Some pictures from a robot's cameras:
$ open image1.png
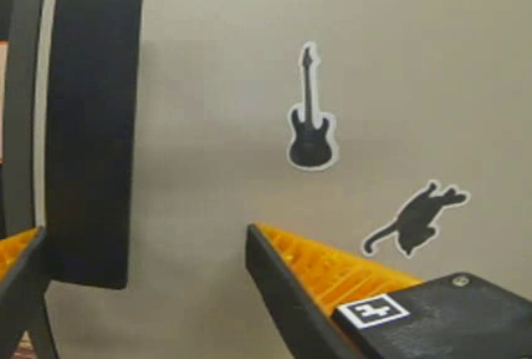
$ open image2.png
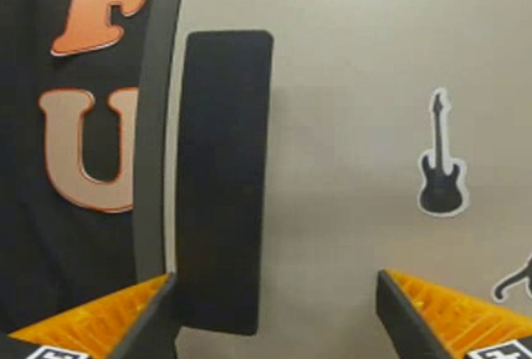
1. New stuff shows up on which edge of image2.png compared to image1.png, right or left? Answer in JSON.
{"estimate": "left"}
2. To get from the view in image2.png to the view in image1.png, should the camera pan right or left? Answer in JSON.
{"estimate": "right"}
